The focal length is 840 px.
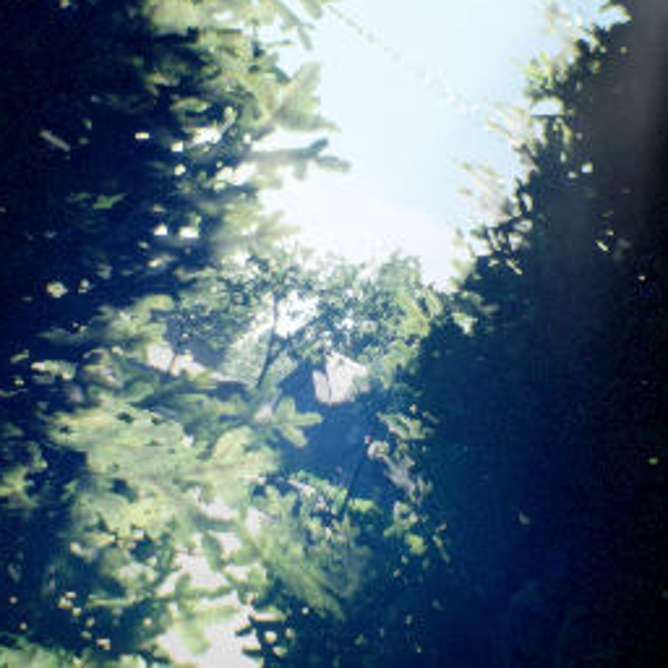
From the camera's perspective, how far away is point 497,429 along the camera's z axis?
6818 mm

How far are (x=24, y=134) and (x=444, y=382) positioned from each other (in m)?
4.15

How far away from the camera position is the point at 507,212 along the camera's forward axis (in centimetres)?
829

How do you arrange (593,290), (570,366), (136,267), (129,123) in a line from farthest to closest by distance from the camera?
(570,366)
(593,290)
(136,267)
(129,123)

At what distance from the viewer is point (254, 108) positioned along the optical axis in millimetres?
5137

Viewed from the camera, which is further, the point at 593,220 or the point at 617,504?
the point at 593,220

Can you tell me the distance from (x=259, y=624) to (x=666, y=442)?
3403 millimetres

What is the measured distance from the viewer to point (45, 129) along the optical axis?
474 cm

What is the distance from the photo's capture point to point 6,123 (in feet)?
12.5

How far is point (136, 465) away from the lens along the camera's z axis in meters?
4.09

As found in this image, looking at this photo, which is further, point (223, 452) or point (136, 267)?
point (136, 267)

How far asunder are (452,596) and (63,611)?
247cm

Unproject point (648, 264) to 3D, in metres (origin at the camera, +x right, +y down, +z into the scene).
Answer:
(2.68, -0.58, 7.05)

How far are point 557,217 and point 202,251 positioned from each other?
3288 millimetres

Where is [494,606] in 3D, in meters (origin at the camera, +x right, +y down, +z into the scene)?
(1.13, 1.91, 5.86)

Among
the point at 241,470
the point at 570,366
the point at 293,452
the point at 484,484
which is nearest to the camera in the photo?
the point at 241,470

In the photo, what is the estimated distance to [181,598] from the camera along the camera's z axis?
189 inches

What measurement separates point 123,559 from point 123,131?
7.22 ft

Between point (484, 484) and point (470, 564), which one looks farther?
point (484, 484)

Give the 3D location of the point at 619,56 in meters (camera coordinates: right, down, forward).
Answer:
(2.35, -2.27, 6.78)

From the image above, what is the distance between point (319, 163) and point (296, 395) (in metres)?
65.8

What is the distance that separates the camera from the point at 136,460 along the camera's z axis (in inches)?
161

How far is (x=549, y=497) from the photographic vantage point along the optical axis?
6601 millimetres
